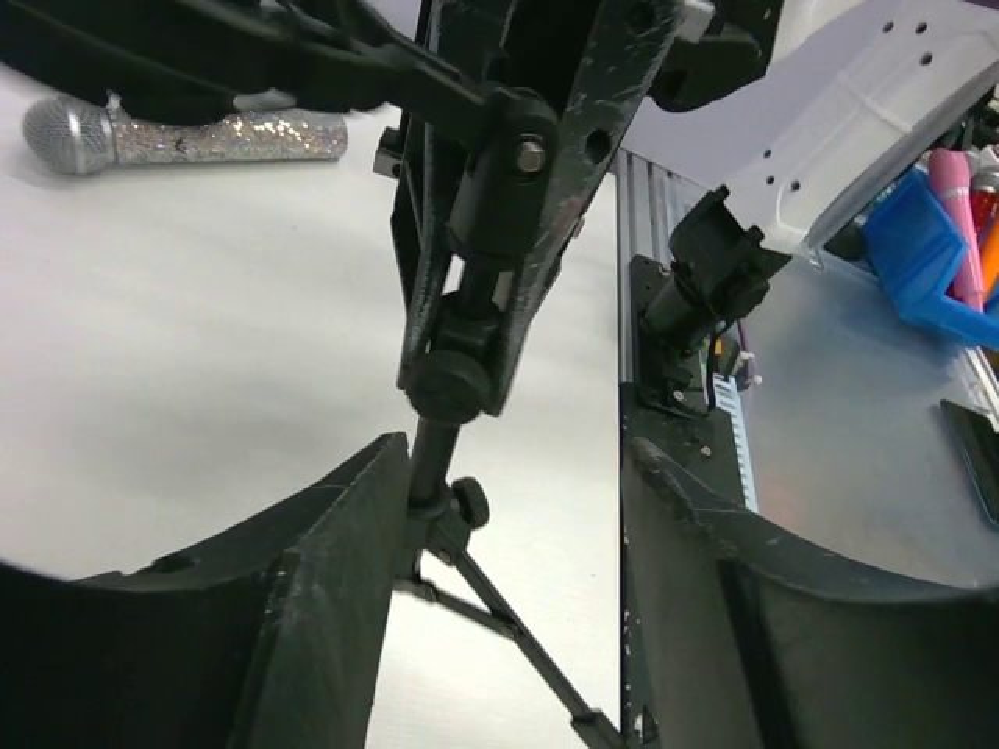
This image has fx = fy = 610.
- how far is the glittery microphone seen at (x=78, y=136) off the gripper centerline, left or right?
1) 29.3 centimetres to the right 2) 29.3 centimetres to the left
- 2)
- Along the approach direction, how far must the gripper still advance to reach the glittery microphone seen at (x=78, y=136)?
1) 53.8 centimetres 2) 30.0 centimetres
- 2)
